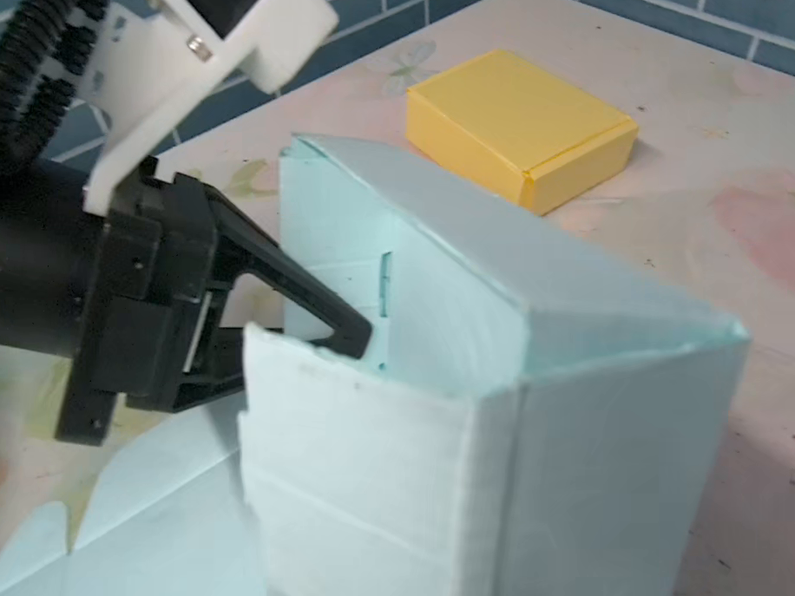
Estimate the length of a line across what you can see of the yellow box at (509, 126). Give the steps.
Actual size ≈ 16.8 cm
Edge pixels: (423, 81), (606, 177)
Size in the image = √((606 − 423)² + (177 − 81)²) = 207 px
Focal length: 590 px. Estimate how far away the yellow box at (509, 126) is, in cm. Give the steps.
Depth = focal length × actual size / size in the image = 590 × 16.8 / 207 = 47.9 cm
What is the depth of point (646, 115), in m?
0.51
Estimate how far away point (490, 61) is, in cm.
51.0
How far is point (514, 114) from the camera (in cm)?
45.4
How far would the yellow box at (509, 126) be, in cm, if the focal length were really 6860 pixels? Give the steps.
Depth = focal length × actual size / size in the image = 6860 × 16.8 / 207 = 556.8 cm
